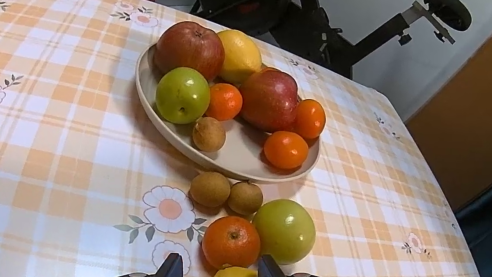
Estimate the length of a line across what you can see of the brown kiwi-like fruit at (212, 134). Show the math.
True span ≈ 2.7 cm
Opposite edges: (192, 134), (225, 134)
Apparent span = 225 - 192 = 33 px
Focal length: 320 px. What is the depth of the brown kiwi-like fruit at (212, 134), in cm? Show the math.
Depth = focal length · true span / apparent span = 320 · 2.7 / 33 = 26.2 cm
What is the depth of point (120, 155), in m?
0.236
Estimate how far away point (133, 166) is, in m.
0.235
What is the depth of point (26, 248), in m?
0.165
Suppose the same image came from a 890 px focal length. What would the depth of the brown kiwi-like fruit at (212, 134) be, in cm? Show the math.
Depth = focal length · true span / apparent span = 890 · 2.7 / 33 = 72.8 cm
